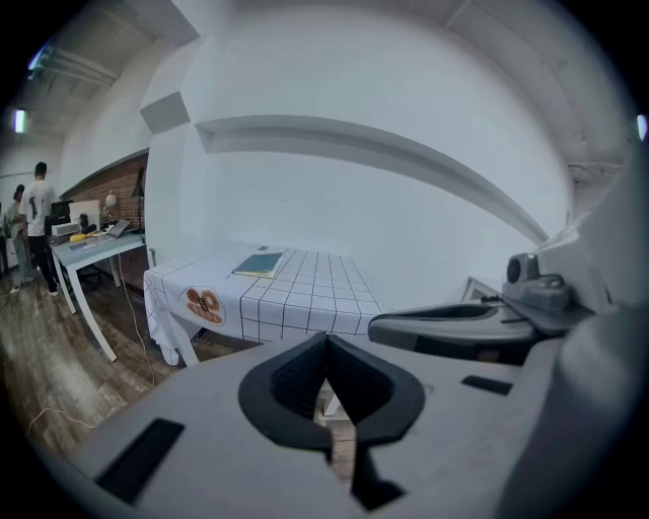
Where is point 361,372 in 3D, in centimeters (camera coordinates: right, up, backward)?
(1.9, -5.9, -6.8)

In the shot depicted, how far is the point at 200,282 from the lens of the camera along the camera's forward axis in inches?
15.10

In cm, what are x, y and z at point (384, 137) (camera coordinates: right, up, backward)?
(32.8, 66.7, -67.6)

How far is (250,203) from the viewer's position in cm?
85.0

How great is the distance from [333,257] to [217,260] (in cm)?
58.3

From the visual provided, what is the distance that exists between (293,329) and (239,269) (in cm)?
29.6

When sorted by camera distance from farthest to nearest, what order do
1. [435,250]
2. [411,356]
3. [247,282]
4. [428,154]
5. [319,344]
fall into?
1. [435,250]
2. [428,154]
3. [247,282]
4. [319,344]
5. [411,356]

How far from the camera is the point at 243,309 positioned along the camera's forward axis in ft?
1.213

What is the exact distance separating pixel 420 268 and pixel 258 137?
1380mm

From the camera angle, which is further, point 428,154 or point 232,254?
point 428,154

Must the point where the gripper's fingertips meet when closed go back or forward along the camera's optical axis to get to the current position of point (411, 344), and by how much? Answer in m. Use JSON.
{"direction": "back", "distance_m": 0.033}

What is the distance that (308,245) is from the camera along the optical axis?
93.7 centimetres

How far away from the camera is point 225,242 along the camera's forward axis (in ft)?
2.697

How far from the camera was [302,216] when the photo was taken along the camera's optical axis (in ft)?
2.904

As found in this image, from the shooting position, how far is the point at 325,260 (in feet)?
2.658

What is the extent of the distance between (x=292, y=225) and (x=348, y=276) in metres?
0.478

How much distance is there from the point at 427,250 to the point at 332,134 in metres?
0.983

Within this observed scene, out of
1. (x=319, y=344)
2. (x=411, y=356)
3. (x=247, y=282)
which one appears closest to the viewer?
(x=411, y=356)

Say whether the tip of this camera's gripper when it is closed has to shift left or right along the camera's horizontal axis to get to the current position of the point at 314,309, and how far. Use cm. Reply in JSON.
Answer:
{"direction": "left", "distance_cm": 3.3}

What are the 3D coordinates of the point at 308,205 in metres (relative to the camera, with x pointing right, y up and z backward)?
(-0.094, 0.317, -0.868)

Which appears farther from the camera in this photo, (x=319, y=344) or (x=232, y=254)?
(x=232, y=254)

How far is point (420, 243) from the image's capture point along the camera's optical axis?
95.0 cm

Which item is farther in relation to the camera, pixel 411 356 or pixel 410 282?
pixel 410 282

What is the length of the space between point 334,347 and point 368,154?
100.4 cm

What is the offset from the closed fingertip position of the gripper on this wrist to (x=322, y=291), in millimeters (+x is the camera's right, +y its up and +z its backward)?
(-14, -50, -368)

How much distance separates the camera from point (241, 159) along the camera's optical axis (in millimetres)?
771

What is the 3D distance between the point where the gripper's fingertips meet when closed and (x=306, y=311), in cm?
28.2
